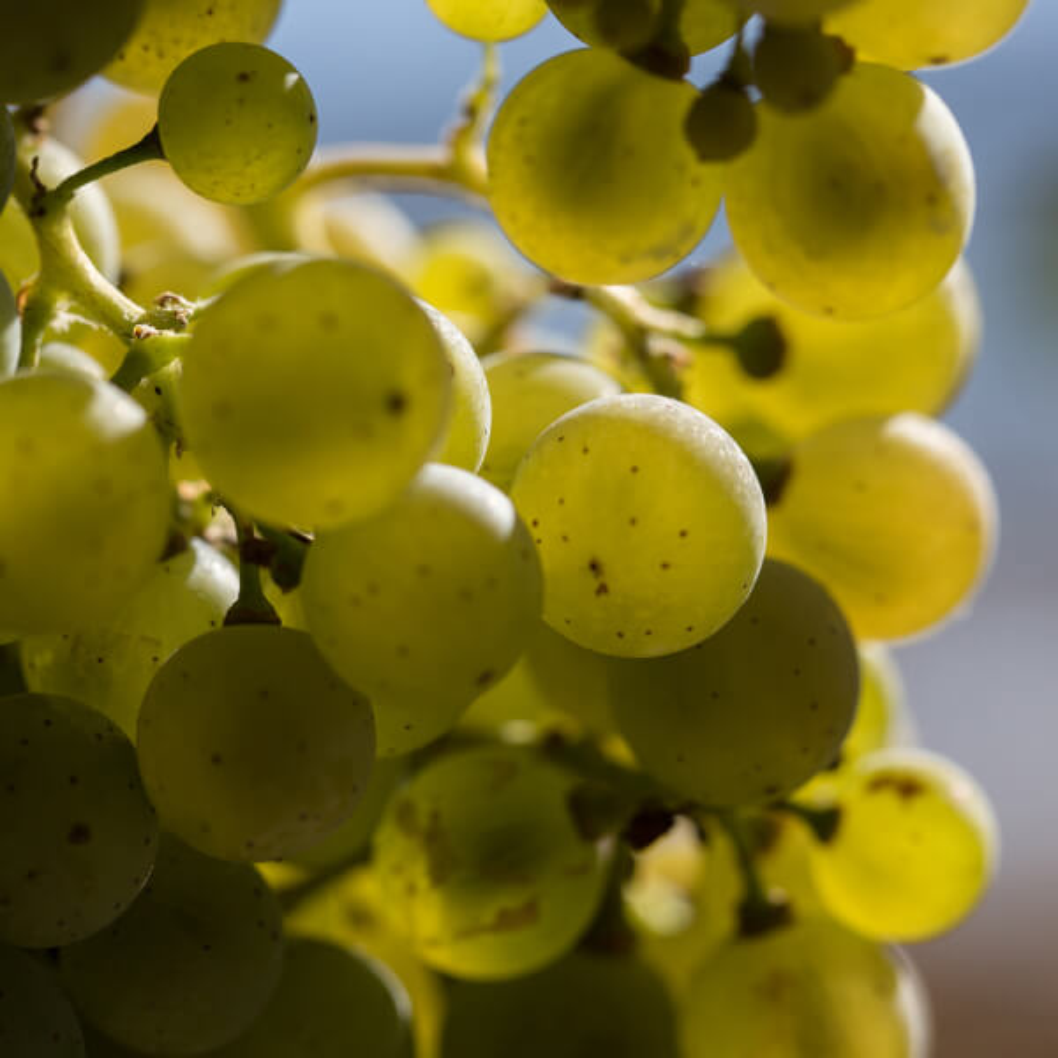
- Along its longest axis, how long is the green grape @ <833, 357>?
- Approx. 1.5 cm.
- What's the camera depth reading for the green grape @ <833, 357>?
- Approx. 11.1 cm.
